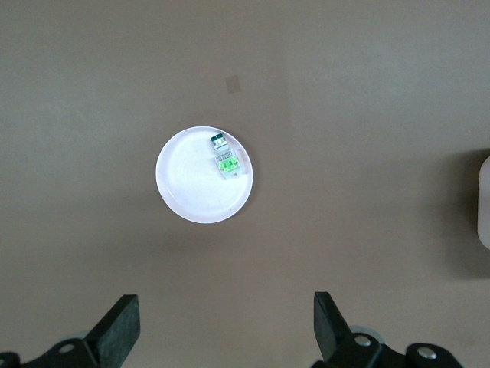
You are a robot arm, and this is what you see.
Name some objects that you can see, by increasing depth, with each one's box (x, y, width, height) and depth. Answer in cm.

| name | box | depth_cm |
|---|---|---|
| small clear plastic bottle | [211, 133, 31, 46] | 54.3 |
| white round plate | [155, 127, 98, 96] | 57.8 |

